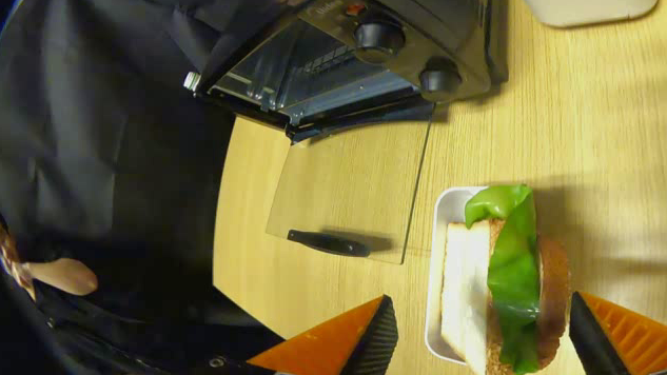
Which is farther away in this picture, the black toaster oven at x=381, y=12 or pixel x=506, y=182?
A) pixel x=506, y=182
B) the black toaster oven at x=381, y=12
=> A
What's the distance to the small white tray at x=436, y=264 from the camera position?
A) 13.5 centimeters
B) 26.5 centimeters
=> B
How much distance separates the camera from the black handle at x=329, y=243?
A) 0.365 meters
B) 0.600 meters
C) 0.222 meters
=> A
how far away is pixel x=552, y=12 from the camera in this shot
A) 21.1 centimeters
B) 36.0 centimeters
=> A
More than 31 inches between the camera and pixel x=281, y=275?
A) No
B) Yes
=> A
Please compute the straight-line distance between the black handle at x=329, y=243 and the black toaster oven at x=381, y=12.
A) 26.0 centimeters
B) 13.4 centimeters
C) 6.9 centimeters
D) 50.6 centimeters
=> A
